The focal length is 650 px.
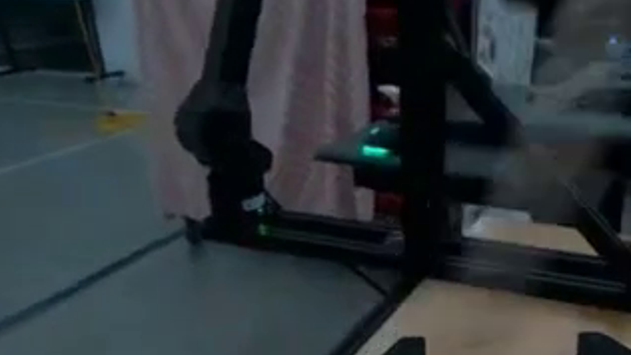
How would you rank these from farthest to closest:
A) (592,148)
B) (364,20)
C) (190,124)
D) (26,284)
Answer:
1. (26,284)
2. (364,20)
3. (592,148)
4. (190,124)

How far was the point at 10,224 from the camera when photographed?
329.9 cm

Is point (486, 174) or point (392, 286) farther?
point (486, 174)

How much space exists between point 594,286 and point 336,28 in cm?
182.6

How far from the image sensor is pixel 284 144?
2.480 meters

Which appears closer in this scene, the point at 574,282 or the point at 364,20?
the point at 574,282

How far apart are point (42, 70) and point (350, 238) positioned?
5.980 m

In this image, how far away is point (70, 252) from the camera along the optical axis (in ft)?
9.564

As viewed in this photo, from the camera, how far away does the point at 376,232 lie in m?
0.706

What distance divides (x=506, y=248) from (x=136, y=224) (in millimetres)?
2738

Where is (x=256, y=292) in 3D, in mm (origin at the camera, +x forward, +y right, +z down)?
(2425, -209, 424)

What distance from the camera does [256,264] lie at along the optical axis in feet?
8.737

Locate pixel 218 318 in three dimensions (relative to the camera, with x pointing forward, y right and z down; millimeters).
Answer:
(2267, -323, 483)

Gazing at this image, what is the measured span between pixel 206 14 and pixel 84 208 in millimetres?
1378

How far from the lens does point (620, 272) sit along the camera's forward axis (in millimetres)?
544

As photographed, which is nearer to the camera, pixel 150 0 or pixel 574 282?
pixel 574 282

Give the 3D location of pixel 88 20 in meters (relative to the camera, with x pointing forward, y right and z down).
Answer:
(5.801, -1.781, -1.240)

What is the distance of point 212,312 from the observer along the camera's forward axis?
2.303m

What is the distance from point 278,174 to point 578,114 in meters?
1.704

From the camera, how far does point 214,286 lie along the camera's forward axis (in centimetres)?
250.8

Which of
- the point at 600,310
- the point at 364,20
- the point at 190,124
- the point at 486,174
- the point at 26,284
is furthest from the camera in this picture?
the point at 26,284

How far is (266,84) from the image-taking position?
2485mm

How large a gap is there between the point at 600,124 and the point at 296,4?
1.627 metres
